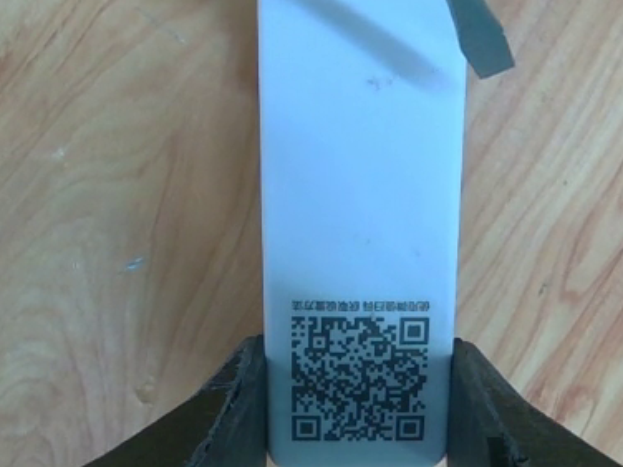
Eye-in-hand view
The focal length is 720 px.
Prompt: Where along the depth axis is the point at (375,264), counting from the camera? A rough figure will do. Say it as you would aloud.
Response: one hundred twenty-seven millimetres

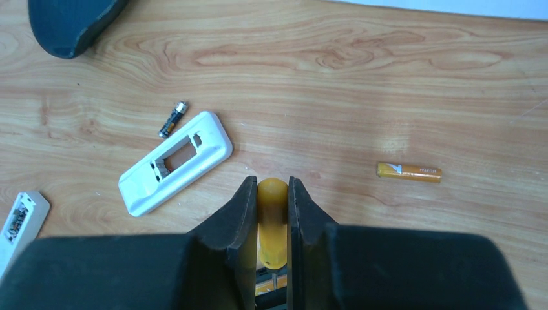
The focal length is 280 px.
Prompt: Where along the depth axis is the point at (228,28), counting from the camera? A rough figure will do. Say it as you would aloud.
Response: two hundred seventy-one millimetres

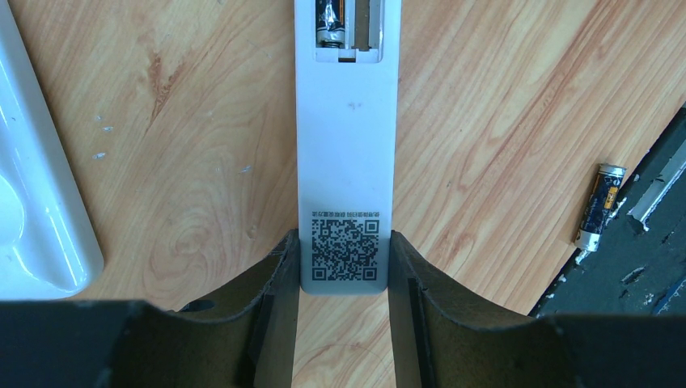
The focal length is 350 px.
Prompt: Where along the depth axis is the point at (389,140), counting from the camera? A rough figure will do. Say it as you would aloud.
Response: one hundred twenty-four millimetres

